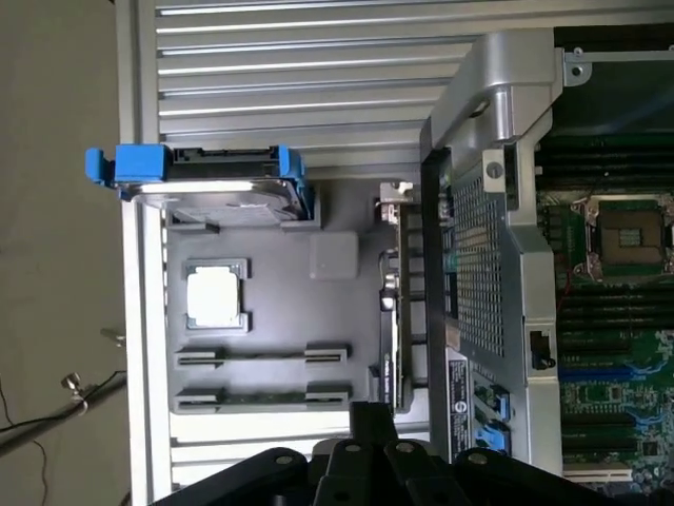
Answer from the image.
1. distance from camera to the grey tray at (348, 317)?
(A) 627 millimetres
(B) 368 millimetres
B
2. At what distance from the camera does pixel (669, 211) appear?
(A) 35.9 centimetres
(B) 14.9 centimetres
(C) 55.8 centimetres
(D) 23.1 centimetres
A
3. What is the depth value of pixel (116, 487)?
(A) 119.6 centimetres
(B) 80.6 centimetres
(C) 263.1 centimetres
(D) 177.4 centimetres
A
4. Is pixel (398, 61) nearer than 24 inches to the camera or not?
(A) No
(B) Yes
B
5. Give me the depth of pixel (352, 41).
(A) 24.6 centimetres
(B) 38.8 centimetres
B
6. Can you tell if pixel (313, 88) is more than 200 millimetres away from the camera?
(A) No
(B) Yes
B
